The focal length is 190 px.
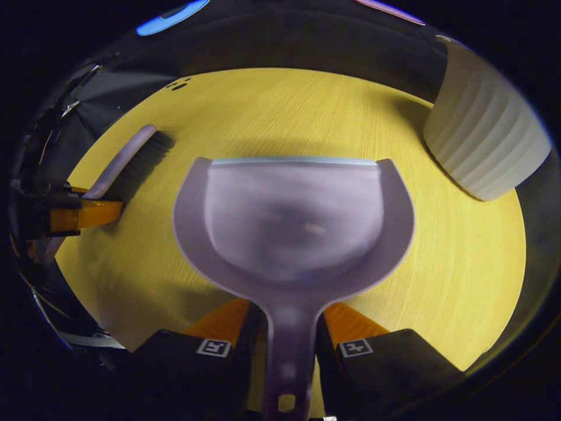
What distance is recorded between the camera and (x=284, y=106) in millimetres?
292

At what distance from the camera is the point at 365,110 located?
27.3 cm

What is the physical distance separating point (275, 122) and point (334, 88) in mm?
197

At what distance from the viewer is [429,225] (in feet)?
0.568

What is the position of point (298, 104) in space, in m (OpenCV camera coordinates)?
(0.032, -0.219, 0.291)

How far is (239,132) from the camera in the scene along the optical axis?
0.873 feet

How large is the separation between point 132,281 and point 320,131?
0.362 m

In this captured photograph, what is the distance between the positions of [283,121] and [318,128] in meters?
0.059

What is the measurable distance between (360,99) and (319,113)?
120mm

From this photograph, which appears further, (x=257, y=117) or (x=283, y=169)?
(x=257, y=117)

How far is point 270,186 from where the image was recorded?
17.5 centimetres

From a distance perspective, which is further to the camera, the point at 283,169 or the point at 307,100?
the point at 307,100

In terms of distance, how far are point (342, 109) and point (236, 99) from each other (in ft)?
0.713

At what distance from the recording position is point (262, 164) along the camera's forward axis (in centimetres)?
17.5

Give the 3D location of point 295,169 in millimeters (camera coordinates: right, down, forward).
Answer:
(15, -44, 173)

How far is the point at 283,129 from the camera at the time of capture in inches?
10.22

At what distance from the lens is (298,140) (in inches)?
9.61

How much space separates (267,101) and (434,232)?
369 mm

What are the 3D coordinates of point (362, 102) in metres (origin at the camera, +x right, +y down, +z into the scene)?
(0.158, -0.243, 0.286)

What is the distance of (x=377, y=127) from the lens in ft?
0.814
